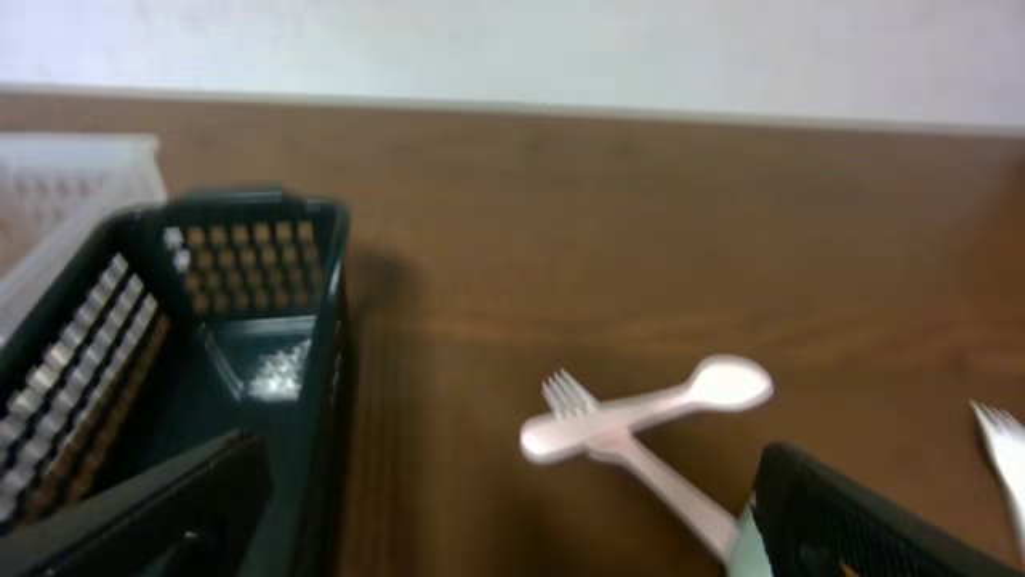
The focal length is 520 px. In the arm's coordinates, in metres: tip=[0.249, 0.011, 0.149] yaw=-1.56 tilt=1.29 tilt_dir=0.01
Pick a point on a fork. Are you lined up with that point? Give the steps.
Fork: pixel (617, 449)
Going straight down, the gripper lands: below the picture
Error right in the picture ≈ 0.055 m
Error up in the picture ≈ 0.104 m
Picture right, in the arm's axes = (cos(yaw), sin(yaw)) = (cos(-1.56), sin(-1.56)) = (0.011, -1.000)
Picture up, in the arm's axes = (-sin(yaw), cos(yaw)) = (1.000, 0.011)
Move = error right × picture right + error up × picture up = 0.055 × (0.011, -1.000) + 0.104 × (1.000, 0.011) = (0.105, -0.054) m
Goal = tip + move = (0.249, 0.011) + (0.105, -0.054) = (0.354, -0.043) m
Distance to move = √(0.105² + (-0.054)²) = 0.118 m
Lined up (within 0.02 m)? 0.118 ≥ 0.02, so no
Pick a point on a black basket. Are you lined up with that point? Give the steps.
Black basket: pixel (176, 347)
Going straight down, the gripper lands: below the picture
Error right in the picture ≈ -0.205 m
Error up in the picture ≈ 0.164 m
Picture right, in the arm's axes = (cos(yaw), sin(yaw)) = (cos(-1.56), sin(-1.56)) = (0.011, -1.000)
Picture up, in the arm's axes = (-sin(yaw), cos(yaw)) = (1.000, 0.011)
Move = error right × picture right + error up × picture up = -0.205 × (0.011, -1.000) + 0.164 × (1.000, 0.011) = (0.162, 0.207) m
Goal = tip + move = (0.249, 0.011) + (0.162, 0.207) = (0.411, 0.218) m
Distance to move = √(0.162² + 0.207²) = 0.263 m
Lined up (within 0.02 m)? 0.263 ≥ 0.02, so no
